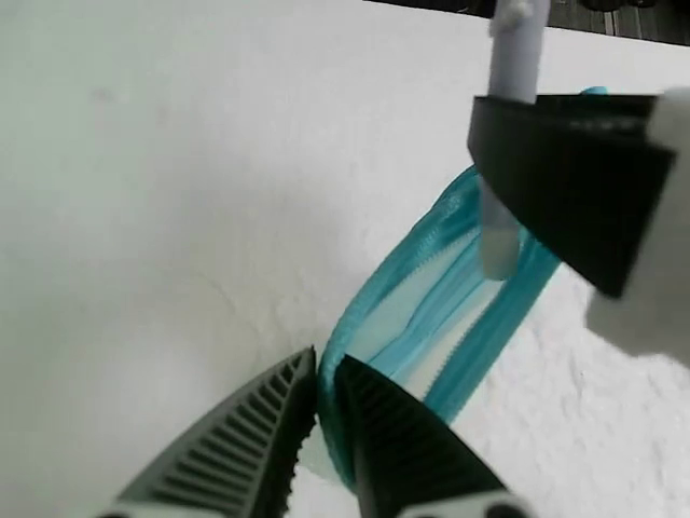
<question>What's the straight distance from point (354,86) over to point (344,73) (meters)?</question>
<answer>The distance is about 0.016 m.</answer>
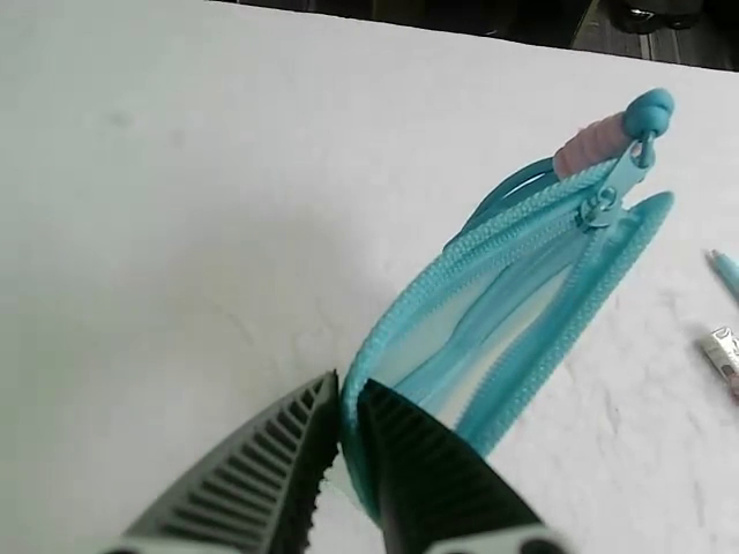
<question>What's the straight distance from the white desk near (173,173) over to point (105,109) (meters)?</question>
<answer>The distance is about 0.087 m.</answer>
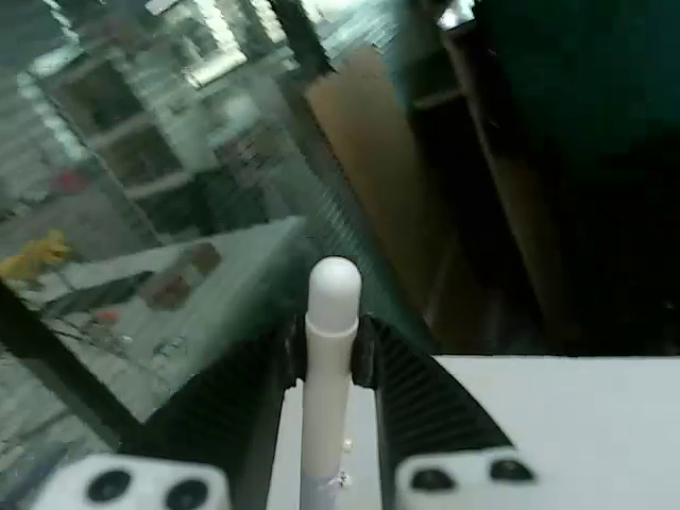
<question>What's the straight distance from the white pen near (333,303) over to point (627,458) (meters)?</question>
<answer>The distance is about 0.406 m.</answer>
